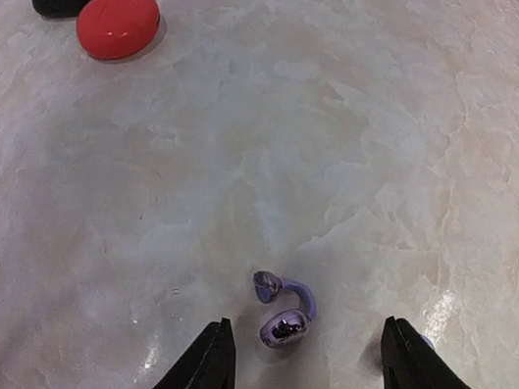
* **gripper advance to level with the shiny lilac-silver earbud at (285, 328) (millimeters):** 14
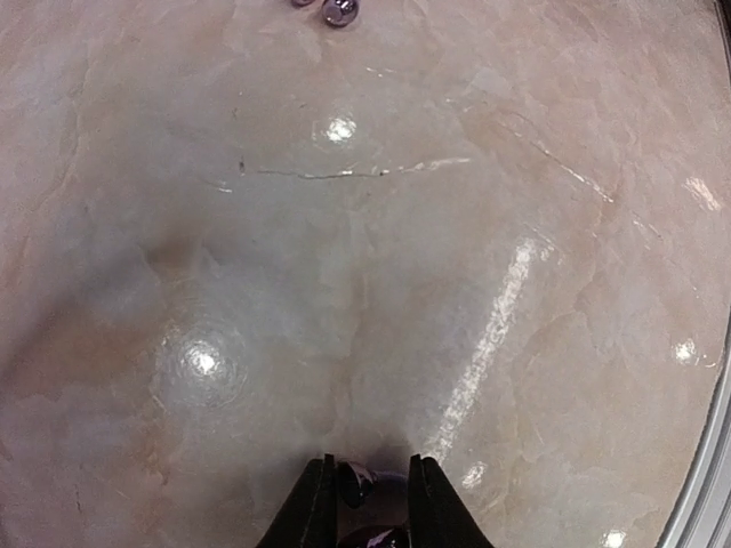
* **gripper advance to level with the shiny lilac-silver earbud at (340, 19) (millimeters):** 83
